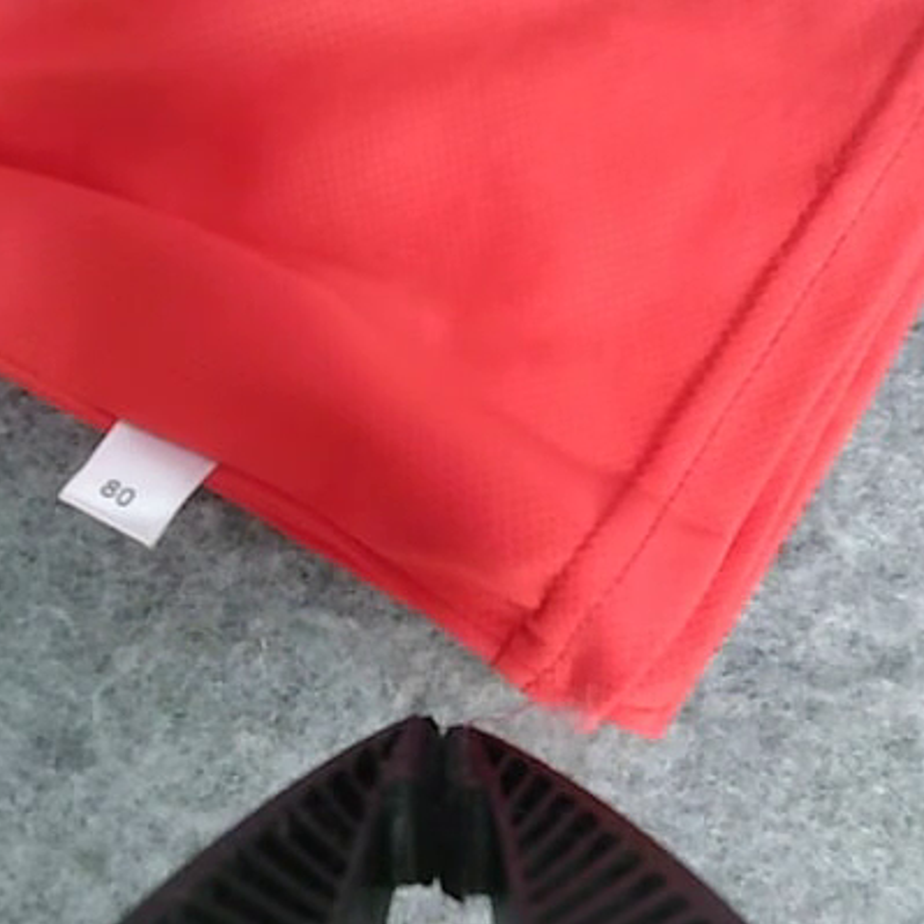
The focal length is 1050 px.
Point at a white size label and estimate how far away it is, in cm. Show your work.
Position in the image: (135, 478)
Endpoints: (89, 457), (181, 505)
Span in pixels = sqrt((181 - 89)**2 + (505 - 457)**2) = 104 px
Actual span ~ 1.6 cm
Depth = focal length * actual span / span in pixels = 1050 * 1.6 / 104 = 16.2 cm
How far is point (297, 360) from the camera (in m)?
0.165
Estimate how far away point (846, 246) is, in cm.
16.9
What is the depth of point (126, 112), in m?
0.168
